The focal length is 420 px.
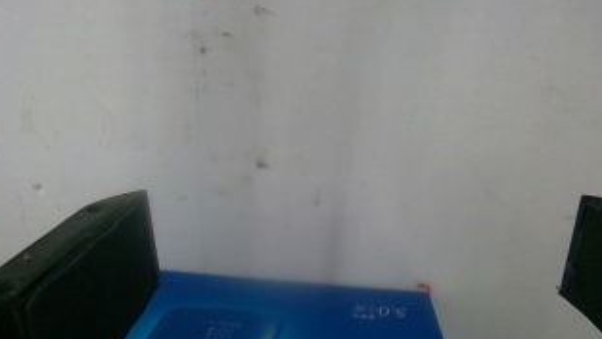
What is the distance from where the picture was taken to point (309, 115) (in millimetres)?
252

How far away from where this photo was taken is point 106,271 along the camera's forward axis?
0.247ft

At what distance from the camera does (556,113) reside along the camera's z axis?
237 millimetres

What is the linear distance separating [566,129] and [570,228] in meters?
0.064

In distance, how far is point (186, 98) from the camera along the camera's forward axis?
0.847 ft

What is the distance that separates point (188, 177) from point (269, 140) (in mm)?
58

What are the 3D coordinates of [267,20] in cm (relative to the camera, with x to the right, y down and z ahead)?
(-1.9, -8.5, 24.3)

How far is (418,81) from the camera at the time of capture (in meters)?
0.241

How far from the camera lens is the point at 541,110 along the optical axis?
238mm

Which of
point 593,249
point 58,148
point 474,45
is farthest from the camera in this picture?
point 58,148

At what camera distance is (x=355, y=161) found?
0.839 ft

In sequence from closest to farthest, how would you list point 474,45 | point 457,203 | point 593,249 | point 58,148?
1. point 593,249
2. point 474,45
3. point 457,203
4. point 58,148

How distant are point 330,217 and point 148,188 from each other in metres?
0.120

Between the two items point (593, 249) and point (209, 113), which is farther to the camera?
point (209, 113)

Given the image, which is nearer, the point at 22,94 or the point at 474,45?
the point at 474,45

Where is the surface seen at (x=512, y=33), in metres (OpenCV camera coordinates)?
(0.118, -0.076, 0.230)

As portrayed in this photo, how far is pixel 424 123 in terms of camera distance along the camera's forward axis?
24.6 centimetres

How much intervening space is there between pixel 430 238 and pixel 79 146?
0.234 metres

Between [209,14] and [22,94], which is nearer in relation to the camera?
[209,14]

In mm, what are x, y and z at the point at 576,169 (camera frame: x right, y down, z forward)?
(166, 0, 243)

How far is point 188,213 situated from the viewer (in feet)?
0.904

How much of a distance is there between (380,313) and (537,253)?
0.110 m

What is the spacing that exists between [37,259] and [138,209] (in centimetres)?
2.3
